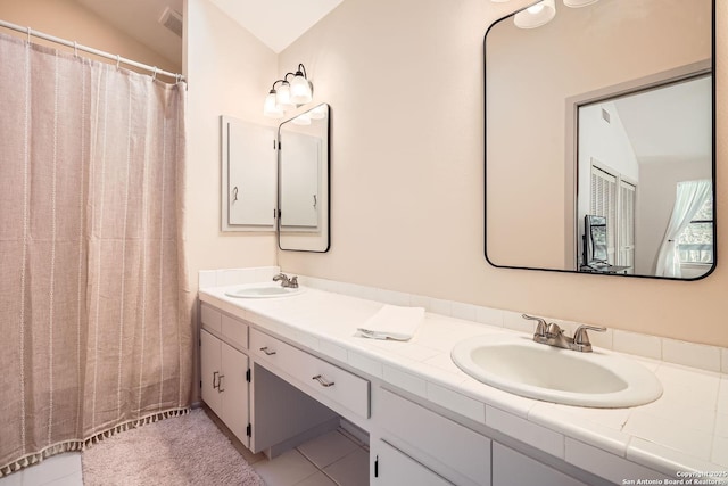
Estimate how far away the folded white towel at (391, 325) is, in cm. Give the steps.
Edges: (358, 327), (416, 332)
Real size ≈ 20.6 cm
Size in pixels = √((416 - 358)² + (332 - 327)²) = 58 px
Focal length ≈ 330 px
Distance from the camera = focal length × real size / size in pixels = 330 × 20.6 / 58 = 117.2 cm
